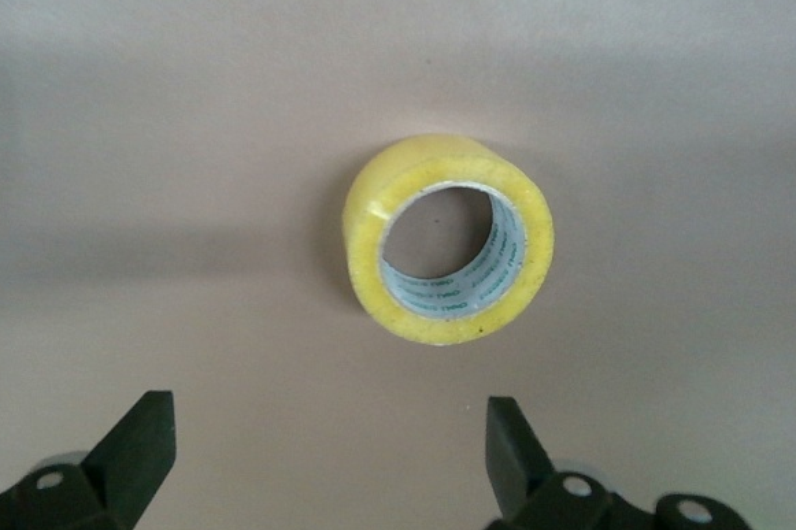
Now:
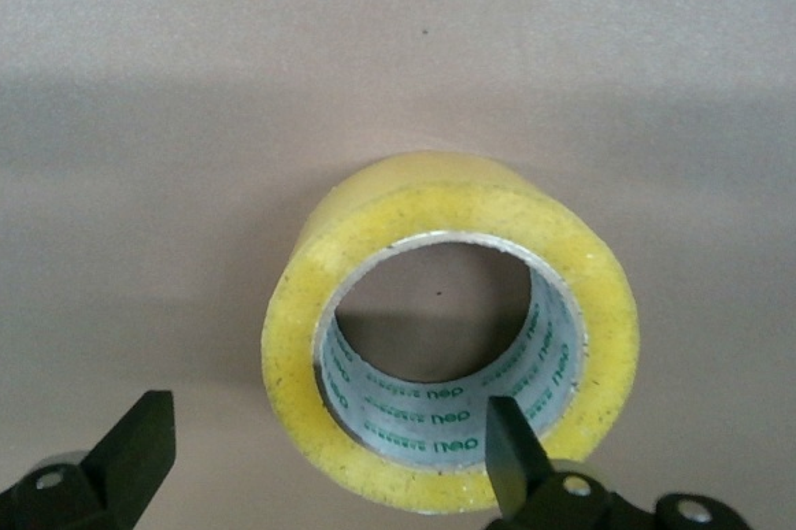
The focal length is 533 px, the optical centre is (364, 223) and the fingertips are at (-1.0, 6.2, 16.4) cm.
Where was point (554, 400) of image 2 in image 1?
[509, 274]
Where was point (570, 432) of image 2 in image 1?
[518, 290]
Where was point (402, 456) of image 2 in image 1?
[425, 313]
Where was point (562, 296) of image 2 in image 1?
[512, 214]
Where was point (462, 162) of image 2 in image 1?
[455, 141]
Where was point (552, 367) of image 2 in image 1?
[508, 257]
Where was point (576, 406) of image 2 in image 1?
[521, 275]
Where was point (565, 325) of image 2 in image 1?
[514, 232]
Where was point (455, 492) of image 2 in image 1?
[456, 331]
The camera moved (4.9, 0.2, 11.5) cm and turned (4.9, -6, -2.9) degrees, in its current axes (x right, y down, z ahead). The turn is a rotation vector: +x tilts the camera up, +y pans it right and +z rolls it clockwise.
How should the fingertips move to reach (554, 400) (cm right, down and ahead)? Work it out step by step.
Same point in image 1: (509, 274)
Lens distortion: small
With the camera's turn undone = (509, 274) rotated by (-4.9, 6, 2.9) degrees = (569, 332)
Shift in y = 332 − 400 = -68 px
Pixels from centre = 332 − 223 = 109 px
Depth = (focal length × move down − pixels from centre × move ahead) / shift = (533 × 0.2 − 109 × 11.5) / (-68) = (106.6 − 1253.5) / (-68) = -1146.9 / (-68) = 16.9 cm
Right of the camera = (x − centre x) × depth / focal length = (554 − 364) × 16.9 / 533 = 6.0 cm
Down from the camera = (y − centre y) × depth / focal length = (400 − 223) × 16.9 / 533 = 5.6 cm
From the fingertips = (right, down, depth) − fingertips = (6.0, 5.6, 16.9) − (-1.0, 6.2, 16.4) = (7.0, -0.6, 0.5) cm
Is that point where the fingertips would close? no
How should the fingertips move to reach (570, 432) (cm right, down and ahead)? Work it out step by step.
Same point in image 1: (518, 290)
Lens distortion: small
With the camera's turn undone = (518, 290) rotated by (-4.9, 6, 2.9) degrees = (579, 350)
Shift in y = 350 − 432 = -82 px
Pixels from centre = 350 − 223 = 127 px
Depth = (focal length × move down − pixels from centre × move ahead) / shift = (533 × 0.2 − 127 × 11.5) / (-82) = (106.6 − 1460.5) / (-82) = -1353.9 / (-82) = 16.5 cm
Right of the camera = (x − centre x) × depth / focal length = (570 − 364) × 16.5 / 533 = 6.4 cm
Down from the camera = (y − centre y) × depth / focal length = (432 − 223) × 16.5 / 533 = 6.5 cm
From the fingertips = (right, down, depth) − fingertips = (6.4, 6.5, 16.5) − (-1.0, 6.2, 16.4) = (7.4, 0.3, 0.1) cm
Is that point where the fingertips would close? no
